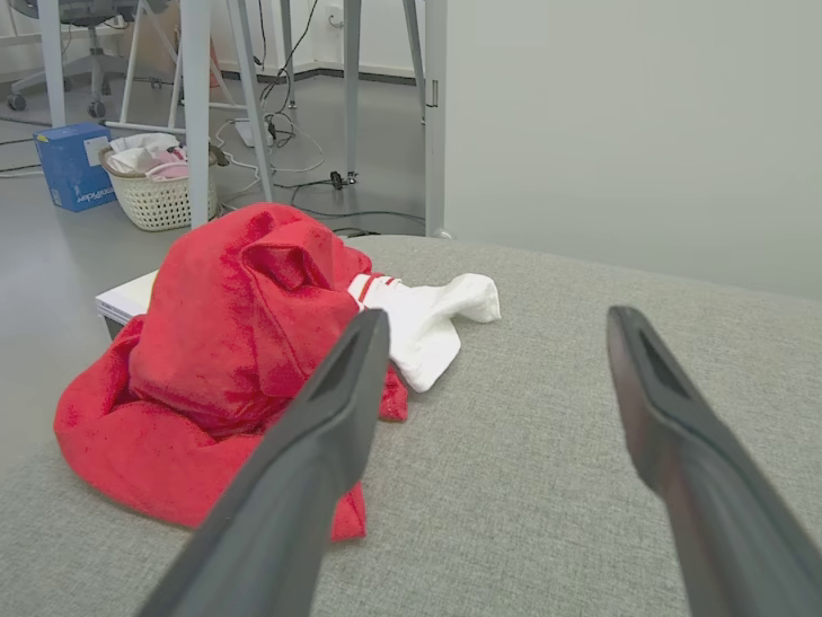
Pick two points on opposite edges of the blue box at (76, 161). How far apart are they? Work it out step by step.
Real size ≈ 21.5 cm
Opposite edges: (70, 125), (85, 209)
Size in the image = √((85 - 70)² + (209 - 125)²) = 85 px
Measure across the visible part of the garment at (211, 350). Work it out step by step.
Real size ≈ 16.0 cm
Opposite edges: (105, 494), (310, 218)
Size in the image = √((310 - 105)² + (494 - 218)²) = 344 px
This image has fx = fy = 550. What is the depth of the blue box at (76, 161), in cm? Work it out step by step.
Distance = focal length · real size / size in the image = 550 · 21.5 / 85 = 139.1 cm
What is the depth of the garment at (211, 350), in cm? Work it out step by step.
Distance = focal length · real size / size in the image = 550 · 16.0 / 344 = 25.6 cm
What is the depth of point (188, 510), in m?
0.240
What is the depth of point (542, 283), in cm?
44.3
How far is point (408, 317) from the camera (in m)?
0.355
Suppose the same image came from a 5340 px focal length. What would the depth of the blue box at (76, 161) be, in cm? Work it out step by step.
Distance = focal length · real size / size in the image = 5340 · 21.5 / 85 = 1350.7 cm
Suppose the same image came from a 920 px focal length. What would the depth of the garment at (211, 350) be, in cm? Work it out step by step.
Distance = focal length · real size / size in the image = 920 · 16.0 / 344 = 42.8 cm
